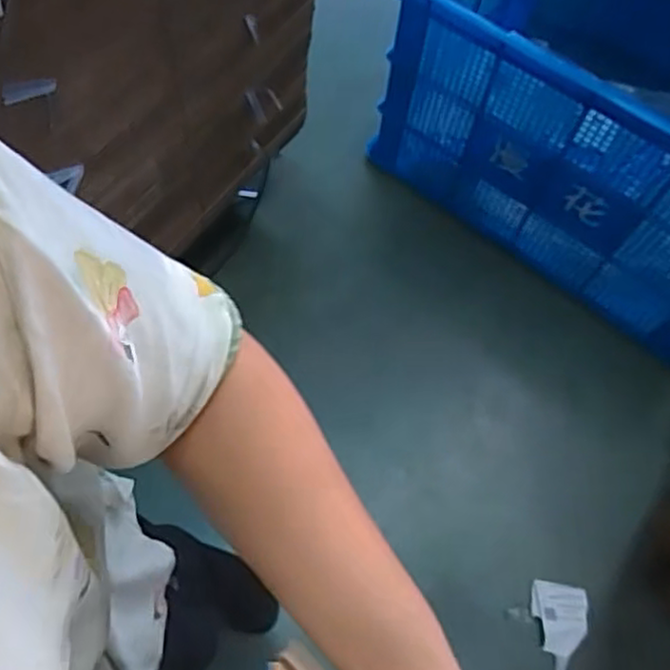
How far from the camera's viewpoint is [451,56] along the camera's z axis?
120.1 cm

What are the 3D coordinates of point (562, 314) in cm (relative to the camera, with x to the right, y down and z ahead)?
(44.1, -5.9, 145.1)

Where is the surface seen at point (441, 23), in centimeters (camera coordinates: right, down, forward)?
(17.5, -54.5, 114.4)

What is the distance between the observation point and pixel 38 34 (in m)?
0.609

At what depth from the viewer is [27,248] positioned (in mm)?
179

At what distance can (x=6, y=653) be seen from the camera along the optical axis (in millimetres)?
206

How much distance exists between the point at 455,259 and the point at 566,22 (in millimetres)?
716

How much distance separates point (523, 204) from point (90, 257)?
4.135 feet

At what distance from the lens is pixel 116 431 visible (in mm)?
282

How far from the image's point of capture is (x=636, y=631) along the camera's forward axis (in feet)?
4.070

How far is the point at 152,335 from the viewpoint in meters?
0.267

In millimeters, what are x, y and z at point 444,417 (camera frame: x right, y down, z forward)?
(191, 140, 1352)

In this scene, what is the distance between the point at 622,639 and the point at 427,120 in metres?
0.969

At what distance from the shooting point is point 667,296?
1.317m

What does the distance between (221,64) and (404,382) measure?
70.5 centimetres

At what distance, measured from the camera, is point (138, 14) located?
0.744 meters

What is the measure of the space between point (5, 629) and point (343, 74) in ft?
5.144
